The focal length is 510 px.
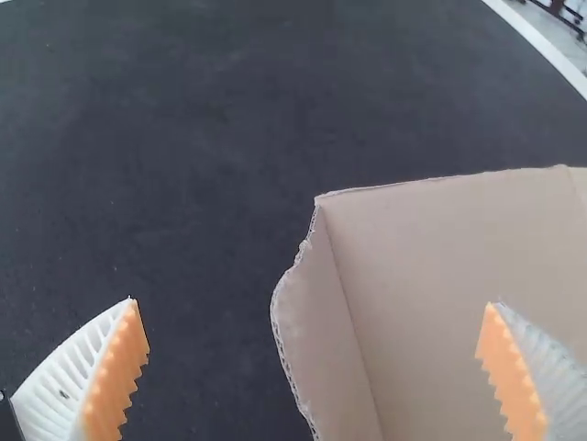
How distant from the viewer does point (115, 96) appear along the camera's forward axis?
38.6 centimetres

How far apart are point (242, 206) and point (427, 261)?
187 millimetres

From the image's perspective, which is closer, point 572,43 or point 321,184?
point 321,184

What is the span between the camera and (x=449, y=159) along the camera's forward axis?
0.441m

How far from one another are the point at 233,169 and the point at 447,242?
0.213m

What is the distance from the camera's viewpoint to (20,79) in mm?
374

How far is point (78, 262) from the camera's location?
0.286 metres

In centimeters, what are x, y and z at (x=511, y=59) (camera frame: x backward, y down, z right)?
(-63.7, -24.3, 27.9)

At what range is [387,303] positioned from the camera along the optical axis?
17.8 centimetres

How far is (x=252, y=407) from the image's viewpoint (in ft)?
0.858

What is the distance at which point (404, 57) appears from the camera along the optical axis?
21.23 inches

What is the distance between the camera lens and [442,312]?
184mm

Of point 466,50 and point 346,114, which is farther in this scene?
point 466,50

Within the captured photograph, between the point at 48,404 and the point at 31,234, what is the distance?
0.794 ft

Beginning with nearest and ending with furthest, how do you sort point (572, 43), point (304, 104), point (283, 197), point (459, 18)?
point (283, 197) → point (304, 104) → point (459, 18) → point (572, 43)

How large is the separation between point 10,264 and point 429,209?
10.03 inches

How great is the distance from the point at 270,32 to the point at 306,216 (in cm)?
25.1

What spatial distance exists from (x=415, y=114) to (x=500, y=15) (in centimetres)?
45.8

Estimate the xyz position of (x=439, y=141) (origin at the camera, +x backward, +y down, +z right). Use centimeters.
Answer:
(-45.4, -8.1, 11.5)

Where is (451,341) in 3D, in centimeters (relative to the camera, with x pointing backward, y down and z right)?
(-18.2, 4.2, 5.1)

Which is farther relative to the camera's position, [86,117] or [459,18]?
[459,18]

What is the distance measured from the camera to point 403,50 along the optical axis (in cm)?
55.1

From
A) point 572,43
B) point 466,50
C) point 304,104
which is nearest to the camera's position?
point 304,104
